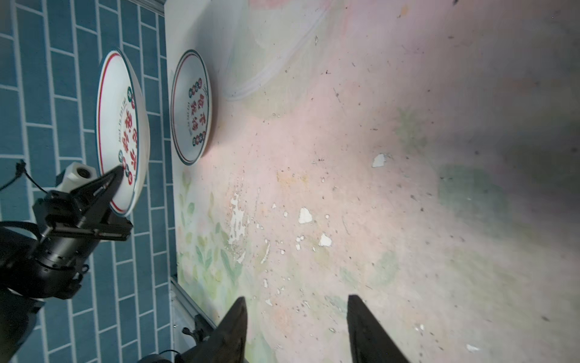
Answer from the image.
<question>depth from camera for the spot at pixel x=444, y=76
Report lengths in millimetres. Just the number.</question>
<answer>140</answer>
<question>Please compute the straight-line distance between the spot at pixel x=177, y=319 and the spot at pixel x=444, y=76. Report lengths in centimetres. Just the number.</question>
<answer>76.6</answer>
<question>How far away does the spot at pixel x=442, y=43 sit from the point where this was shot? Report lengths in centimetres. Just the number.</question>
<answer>14.0</answer>
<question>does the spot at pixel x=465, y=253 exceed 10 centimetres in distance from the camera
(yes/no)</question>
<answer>yes</answer>
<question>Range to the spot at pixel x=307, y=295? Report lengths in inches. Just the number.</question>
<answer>9.4</answer>
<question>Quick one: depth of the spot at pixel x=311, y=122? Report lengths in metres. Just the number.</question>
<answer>0.221</answer>
